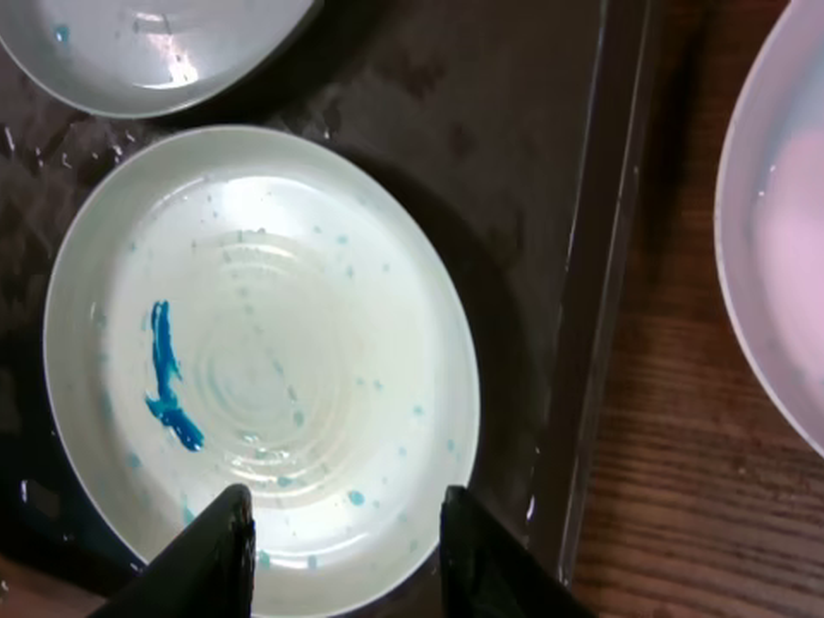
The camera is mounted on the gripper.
Shift the hand to face the tray at pixel x=476, y=96: how much over and up or down?
1.6 in right; 2.3 in up
The tray at pixel x=476, y=96 — depth?
Approx. 7.2 in
